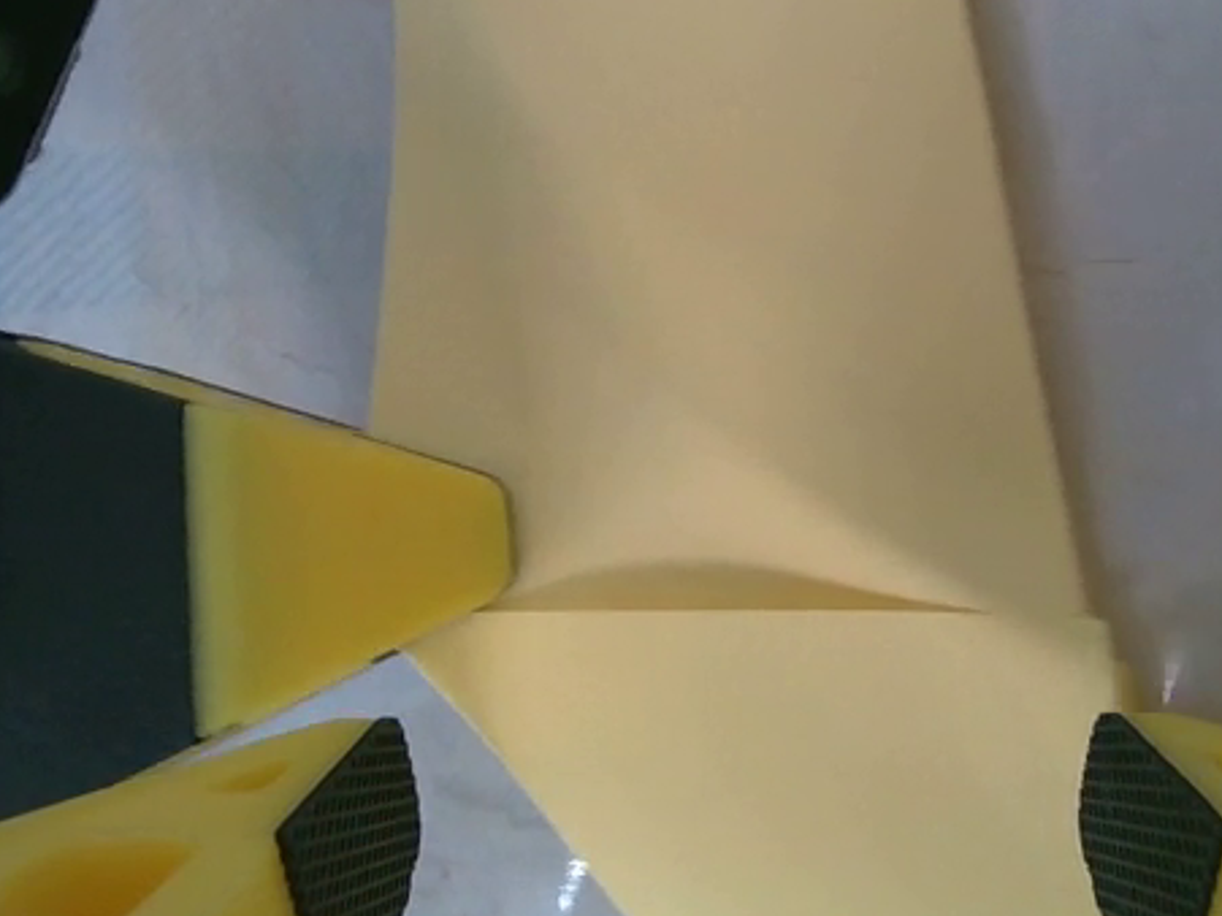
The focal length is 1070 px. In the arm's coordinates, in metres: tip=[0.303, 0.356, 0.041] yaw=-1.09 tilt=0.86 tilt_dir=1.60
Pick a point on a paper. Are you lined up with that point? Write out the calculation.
Paper: pixel (792, 670)
Going straight down, the gripper lands at: (916, 689)
Gap right in the picture: about -0.016 m
Gap up in the picture: about -0.003 m
Picture right, in the arm's axes = (cos(yaw), sin(yaw)) = (cos(-1.09), sin(-1.09)) = (0.462, -0.887)
Picture up, in the arm's axes = (-sin(yaw), cos(yaw)) = (0.887, 0.462)
Move = gap right * picture right + gap up * picture up = -0.016 * (0.462, -0.887) + (-0.003) * (0.887, 0.462) = (-0.010, 0.013) m
Goal = tip + move = (0.303, 0.356) + (-0.010, 0.013) = (0.293, 0.369) m
Length of the move = sqrt((-0.010)^2 + 0.013^2) = 0.016 m
Lined up (within 0.02 m)? 0.016 < 0.02, so yes
